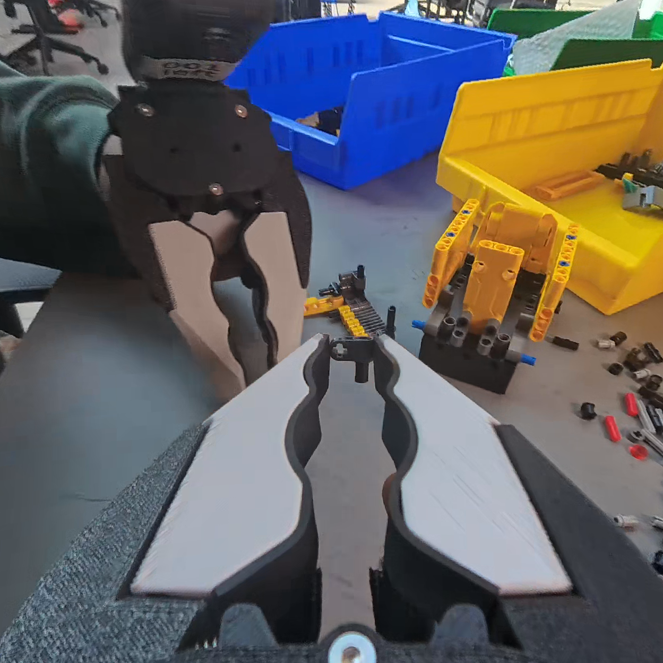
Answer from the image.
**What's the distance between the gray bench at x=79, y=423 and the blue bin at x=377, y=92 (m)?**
Measured point to point, the gray bench at x=79, y=423 and the blue bin at x=377, y=92 are 0.362 metres apart.

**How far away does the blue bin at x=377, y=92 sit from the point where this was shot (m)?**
The camera depth at the blue bin at x=377, y=92 is 0.412 metres.

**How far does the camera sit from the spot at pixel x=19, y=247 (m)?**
The spot at pixel x=19, y=247 sits 0.374 metres from the camera.

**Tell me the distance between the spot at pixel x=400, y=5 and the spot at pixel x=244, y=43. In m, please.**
The direct distance between the spot at pixel x=400, y=5 and the spot at pixel x=244, y=43 works out to 5.294 metres.

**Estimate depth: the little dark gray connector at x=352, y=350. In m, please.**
Measured from the camera, the little dark gray connector at x=352, y=350 is 0.146 metres away.

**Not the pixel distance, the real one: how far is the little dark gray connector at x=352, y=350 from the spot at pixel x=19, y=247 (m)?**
The little dark gray connector at x=352, y=350 and the spot at pixel x=19, y=247 sit about 0.351 metres from each other.

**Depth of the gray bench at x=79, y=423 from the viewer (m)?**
The estimated depth of the gray bench at x=79, y=423 from the camera is 0.241 metres.

